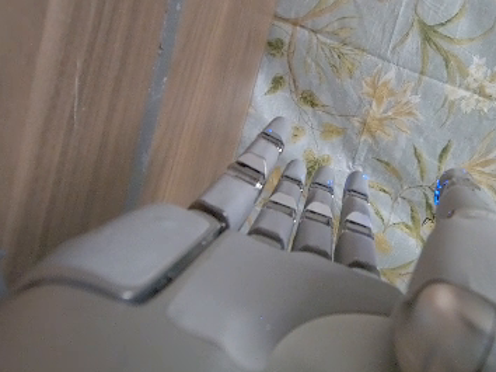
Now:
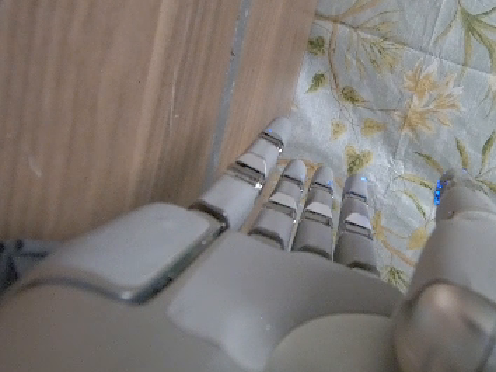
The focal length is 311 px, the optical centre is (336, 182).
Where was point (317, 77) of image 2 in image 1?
[276, 80]
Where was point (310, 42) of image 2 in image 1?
[269, 44]
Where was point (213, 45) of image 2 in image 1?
[134, 37]
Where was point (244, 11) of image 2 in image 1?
[176, 5]
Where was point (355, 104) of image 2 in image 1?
[314, 108]
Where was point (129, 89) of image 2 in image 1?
[9, 76]
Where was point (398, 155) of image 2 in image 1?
[358, 160]
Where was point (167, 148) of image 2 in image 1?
[72, 142]
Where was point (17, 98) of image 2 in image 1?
out of view
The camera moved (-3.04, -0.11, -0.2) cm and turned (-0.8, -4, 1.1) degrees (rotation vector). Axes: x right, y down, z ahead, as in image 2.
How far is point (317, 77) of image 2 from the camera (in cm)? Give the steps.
Match in image 1: (276, 80)
Lens distortion: small, but non-square pixels can throw off triangulation
Depth by eye ≈ 47.1 cm
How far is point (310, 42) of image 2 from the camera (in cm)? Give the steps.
Match in image 1: (269, 44)
Lens distortion: small, but non-square pixels can throw off triangulation
Depth by eye ≈ 46.1 cm
